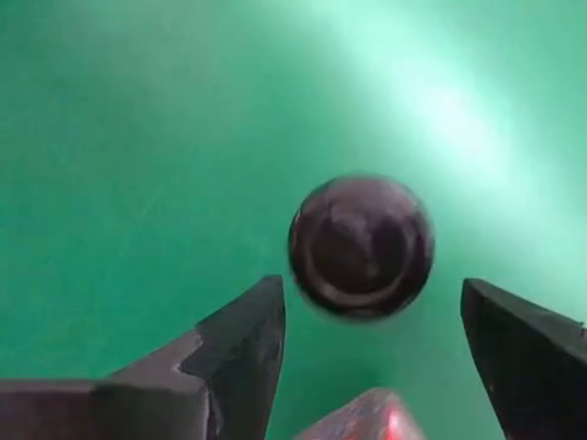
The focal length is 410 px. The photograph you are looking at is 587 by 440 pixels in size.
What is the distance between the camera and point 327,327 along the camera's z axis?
0.753 ft

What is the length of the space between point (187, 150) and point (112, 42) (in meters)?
0.091

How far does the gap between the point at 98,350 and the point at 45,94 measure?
0.173 metres

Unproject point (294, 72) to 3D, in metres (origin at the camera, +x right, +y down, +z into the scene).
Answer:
(0.001, -0.085, 0.240)

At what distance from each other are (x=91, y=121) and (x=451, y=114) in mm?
225

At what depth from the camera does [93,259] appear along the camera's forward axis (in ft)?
0.914

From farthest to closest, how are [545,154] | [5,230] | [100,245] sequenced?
1. [5,230]
2. [100,245]
3. [545,154]

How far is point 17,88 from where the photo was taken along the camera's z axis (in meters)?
0.302

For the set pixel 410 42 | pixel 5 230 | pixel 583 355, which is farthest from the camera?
pixel 5 230

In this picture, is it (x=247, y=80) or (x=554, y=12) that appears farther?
(x=247, y=80)

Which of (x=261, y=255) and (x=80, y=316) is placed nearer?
(x=261, y=255)

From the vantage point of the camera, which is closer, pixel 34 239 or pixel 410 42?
pixel 410 42

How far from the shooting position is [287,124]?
9.48 inches

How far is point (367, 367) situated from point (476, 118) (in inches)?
5.71

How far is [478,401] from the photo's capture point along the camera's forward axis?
0.669 ft

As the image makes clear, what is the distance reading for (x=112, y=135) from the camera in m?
0.277

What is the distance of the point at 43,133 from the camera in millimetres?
294

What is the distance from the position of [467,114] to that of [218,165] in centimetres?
14.4

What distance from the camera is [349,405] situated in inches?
8.67

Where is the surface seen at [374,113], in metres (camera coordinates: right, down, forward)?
(0.045, -0.059, 0.225)

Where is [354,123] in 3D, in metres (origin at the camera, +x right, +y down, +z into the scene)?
(0.034, -0.053, 0.229)

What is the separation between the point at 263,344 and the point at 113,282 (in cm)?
22.0

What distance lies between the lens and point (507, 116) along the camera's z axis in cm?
20.4
